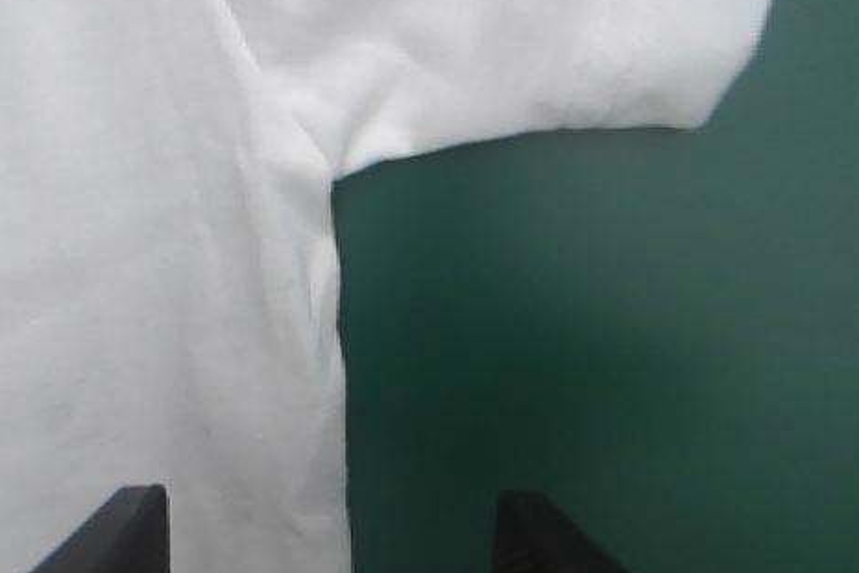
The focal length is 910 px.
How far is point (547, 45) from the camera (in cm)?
14.6
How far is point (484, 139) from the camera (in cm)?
14.9
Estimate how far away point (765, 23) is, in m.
0.142
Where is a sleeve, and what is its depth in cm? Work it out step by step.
Pixel: (409, 32)
Edge pixels: (248, 44), (754, 44)
Size in pixels = 754 − 248 = 506 px
True size ≈ 8.0 cm
Distance = focal length × true size ÷ size in pixels = 910 × 8.0 ÷ 506 = 14.4 cm
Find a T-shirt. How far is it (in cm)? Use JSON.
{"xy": [39, 145], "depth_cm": 15.7}
